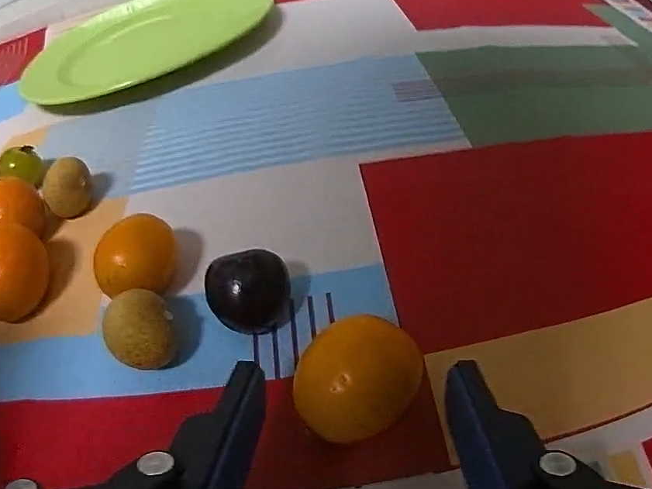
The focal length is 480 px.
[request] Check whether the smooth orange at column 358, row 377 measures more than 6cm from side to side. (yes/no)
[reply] no
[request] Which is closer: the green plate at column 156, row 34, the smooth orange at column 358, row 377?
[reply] smooth orange
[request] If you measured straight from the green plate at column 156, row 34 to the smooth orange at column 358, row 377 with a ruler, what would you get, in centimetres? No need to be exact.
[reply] 36
